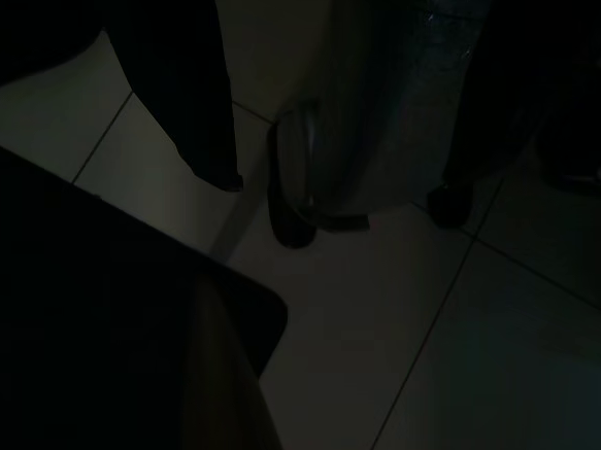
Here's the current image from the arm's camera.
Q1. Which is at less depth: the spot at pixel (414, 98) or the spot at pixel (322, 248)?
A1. the spot at pixel (414, 98)

